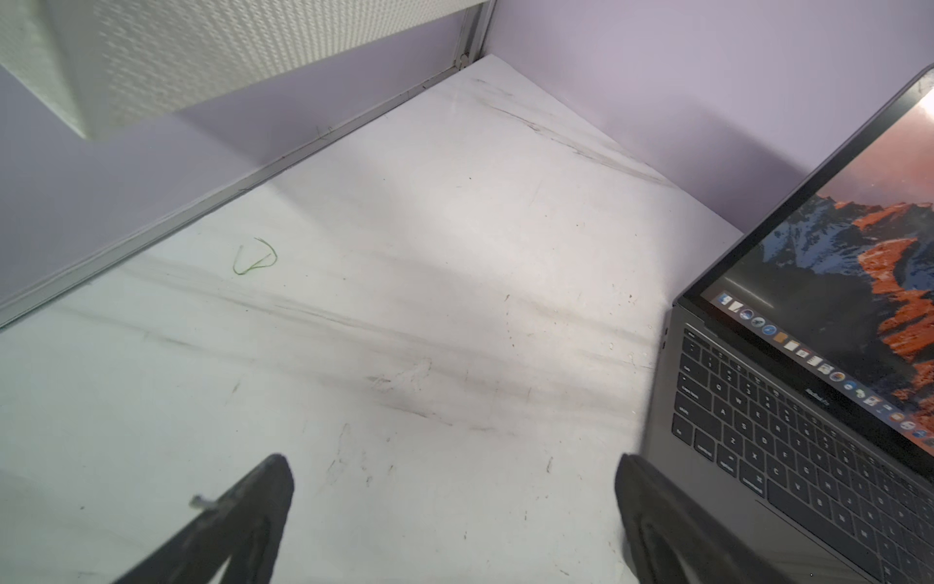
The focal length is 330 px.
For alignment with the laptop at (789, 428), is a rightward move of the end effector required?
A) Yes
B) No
A)
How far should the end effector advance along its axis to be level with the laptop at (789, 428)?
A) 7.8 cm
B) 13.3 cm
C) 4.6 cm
B)
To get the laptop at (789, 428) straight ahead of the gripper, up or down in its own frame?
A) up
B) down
B)
